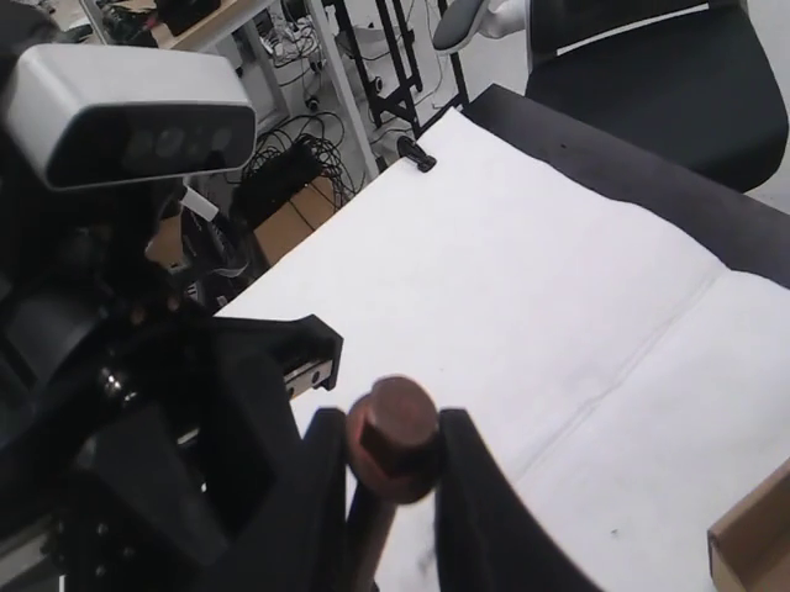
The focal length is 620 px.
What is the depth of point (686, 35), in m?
1.09
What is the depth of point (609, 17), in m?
1.13
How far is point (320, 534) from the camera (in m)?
0.09
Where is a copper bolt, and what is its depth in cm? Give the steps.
Location: (393, 422)
Edge pixels: (358, 484), (433, 485)
Apparent size = √((433 − 358)² + (485 − 484)²) = 75 px
Real size ≈ 1.3 cm
Depth = focal length × real size ÷ apparent size = 620 × 1.3 ÷ 75 = 10.7 cm
